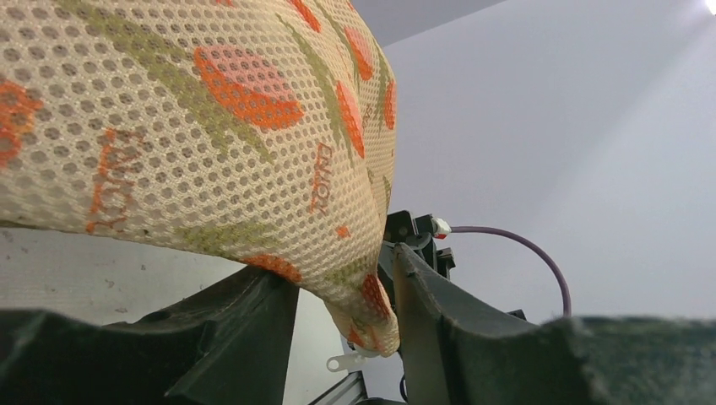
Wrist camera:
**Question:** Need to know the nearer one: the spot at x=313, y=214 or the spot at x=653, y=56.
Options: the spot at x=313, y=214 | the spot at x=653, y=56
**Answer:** the spot at x=313, y=214

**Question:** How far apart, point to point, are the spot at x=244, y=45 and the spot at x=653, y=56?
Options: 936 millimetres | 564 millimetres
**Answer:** 936 millimetres

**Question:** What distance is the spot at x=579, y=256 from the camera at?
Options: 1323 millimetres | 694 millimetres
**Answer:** 694 millimetres

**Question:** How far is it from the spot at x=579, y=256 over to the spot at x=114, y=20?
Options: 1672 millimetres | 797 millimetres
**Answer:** 797 millimetres

